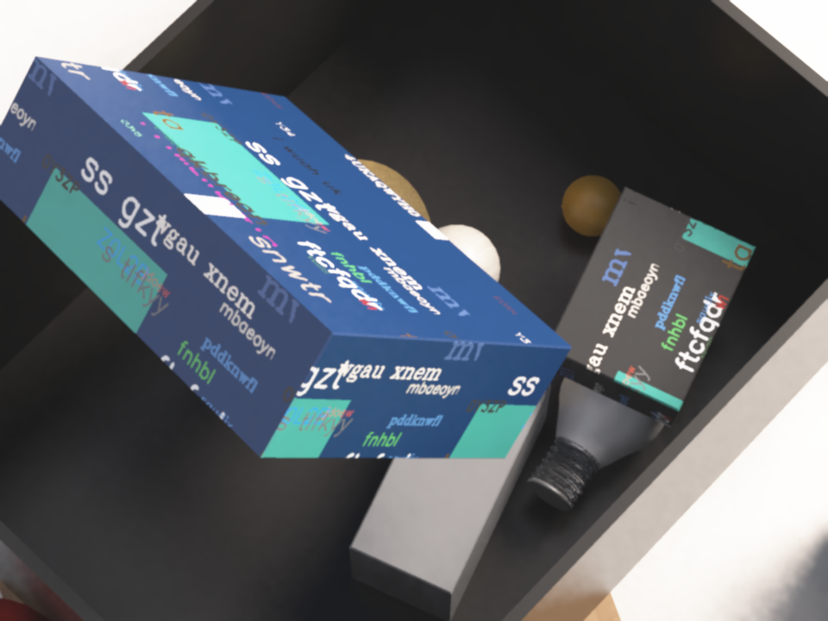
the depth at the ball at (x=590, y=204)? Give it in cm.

~134 cm

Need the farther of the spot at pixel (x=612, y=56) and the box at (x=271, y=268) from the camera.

The spot at pixel (x=612, y=56)

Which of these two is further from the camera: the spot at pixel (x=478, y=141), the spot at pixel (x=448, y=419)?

The spot at pixel (x=478, y=141)

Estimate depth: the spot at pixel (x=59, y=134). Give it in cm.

~112 cm

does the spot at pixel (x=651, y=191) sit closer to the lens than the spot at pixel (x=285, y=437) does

No

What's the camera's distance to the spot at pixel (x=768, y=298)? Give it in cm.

~136 cm

